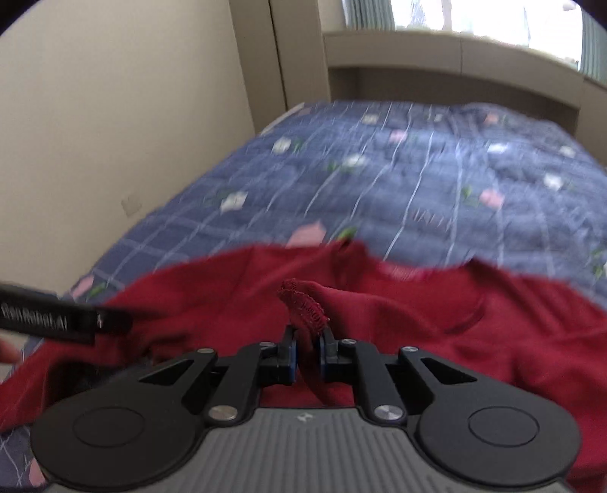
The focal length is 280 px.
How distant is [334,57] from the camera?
1150 mm

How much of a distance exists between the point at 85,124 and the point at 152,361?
1078 millimetres

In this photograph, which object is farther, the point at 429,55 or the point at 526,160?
the point at 429,55

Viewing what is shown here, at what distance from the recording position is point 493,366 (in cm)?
17.6

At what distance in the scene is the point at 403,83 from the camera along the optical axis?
138.6cm

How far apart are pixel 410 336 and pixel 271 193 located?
31.5 cm

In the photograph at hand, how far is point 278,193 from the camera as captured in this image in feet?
1.396

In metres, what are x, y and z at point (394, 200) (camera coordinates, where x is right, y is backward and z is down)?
(0.122, -0.371, -0.088)

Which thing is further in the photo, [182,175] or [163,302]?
[182,175]

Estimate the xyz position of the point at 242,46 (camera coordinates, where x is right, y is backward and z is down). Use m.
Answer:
(-0.371, -1.253, -1.273)

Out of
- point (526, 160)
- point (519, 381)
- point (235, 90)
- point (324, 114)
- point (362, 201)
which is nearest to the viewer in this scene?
point (519, 381)

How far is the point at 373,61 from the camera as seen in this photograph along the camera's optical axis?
1091 millimetres

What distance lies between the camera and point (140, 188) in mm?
1068

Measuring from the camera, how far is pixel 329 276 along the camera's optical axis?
267mm

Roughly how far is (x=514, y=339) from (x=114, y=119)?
4.402 feet

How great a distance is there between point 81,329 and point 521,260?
40.1 centimetres

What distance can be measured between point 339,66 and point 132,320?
1480 millimetres

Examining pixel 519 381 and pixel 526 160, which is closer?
pixel 519 381

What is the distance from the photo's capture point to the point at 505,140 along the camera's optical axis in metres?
0.507

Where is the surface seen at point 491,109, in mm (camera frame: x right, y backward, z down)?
(558, -620, -470)

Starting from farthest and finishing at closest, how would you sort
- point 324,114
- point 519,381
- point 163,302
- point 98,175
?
point 98,175 → point 324,114 → point 163,302 → point 519,381

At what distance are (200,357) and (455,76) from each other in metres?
1.827

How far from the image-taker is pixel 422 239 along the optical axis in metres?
0.311
